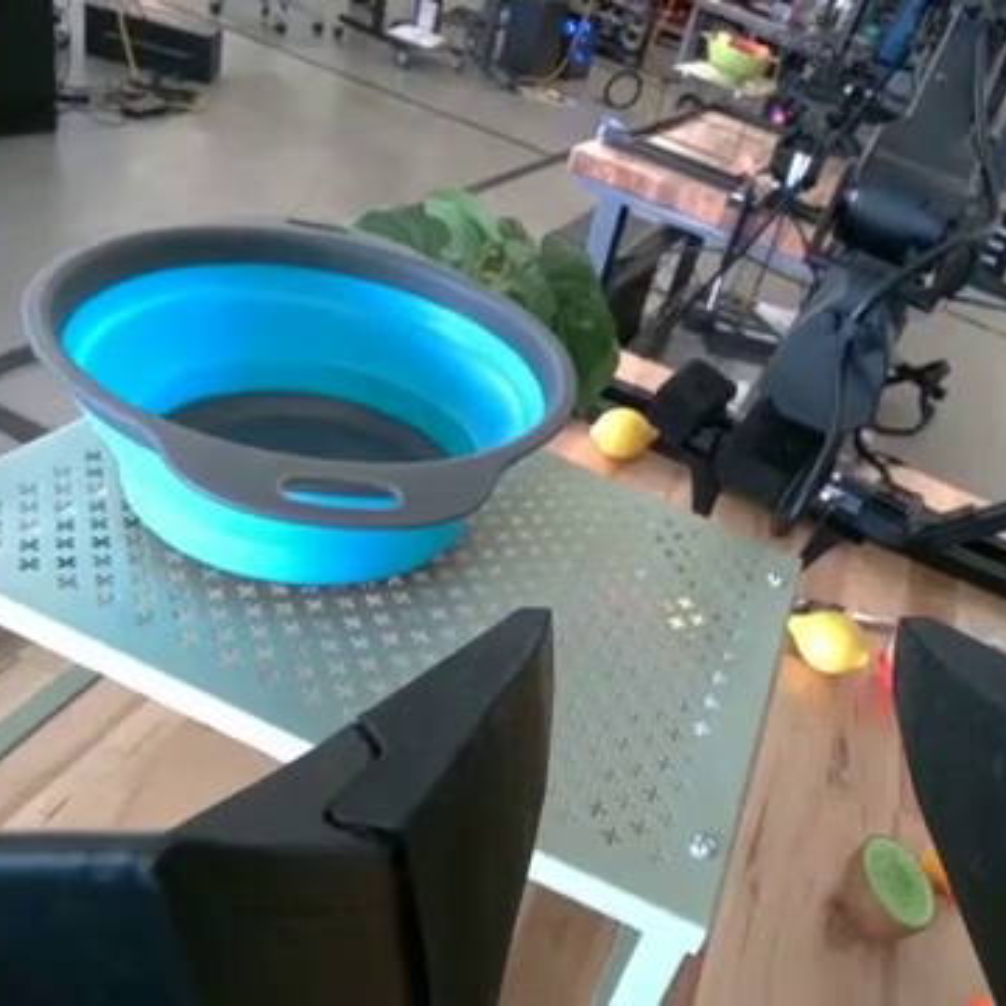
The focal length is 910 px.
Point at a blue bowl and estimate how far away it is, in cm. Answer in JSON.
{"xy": [314, 387], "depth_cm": 43.0}
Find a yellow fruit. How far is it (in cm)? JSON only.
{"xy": [624, 434], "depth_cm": 77.9}
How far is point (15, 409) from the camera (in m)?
1.92
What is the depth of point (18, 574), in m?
0.31
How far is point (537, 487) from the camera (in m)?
0.45
